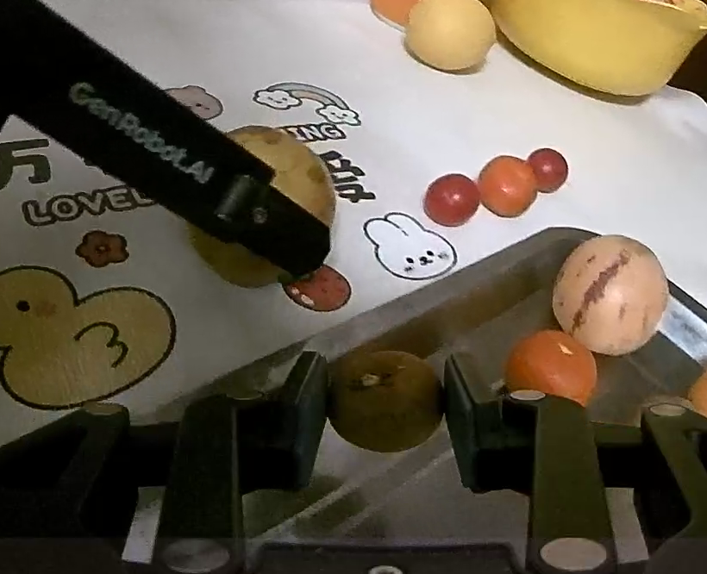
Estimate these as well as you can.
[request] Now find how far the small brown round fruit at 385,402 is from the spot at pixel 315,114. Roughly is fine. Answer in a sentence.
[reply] A straight line from the spot at pixel 315,114 to the small brown round fruit at 385,402 would be 234 mm long.
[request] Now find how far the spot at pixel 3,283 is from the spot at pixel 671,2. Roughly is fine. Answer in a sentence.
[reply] A straight line from the spot at pixel 671,2 to the spot at pixel 3,283 would be 478 mm long.
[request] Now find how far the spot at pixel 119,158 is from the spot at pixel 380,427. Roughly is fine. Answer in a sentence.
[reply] A straight line from the spot at pixel 380,427 to the spot at pixel 119,158 would be 75 mm long.
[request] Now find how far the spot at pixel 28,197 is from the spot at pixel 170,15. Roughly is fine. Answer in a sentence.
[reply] A straight line from the spot at pixel 170,15 to the spot at pixel 28,197 would be 196 mm long.
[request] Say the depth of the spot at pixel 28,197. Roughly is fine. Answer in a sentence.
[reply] The estimated depth of the spot at pixel 28,197 from the camera is 228 mm.
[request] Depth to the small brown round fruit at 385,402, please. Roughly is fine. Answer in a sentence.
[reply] The estimated depth of the small brown round fruit at 385,402 from the camera is 133 mm.
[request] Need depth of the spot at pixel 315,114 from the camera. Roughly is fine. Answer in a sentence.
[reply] The picture puts the spot at pixel 315,114 at a depth of 334 mm.
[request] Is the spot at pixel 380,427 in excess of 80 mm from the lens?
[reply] yes
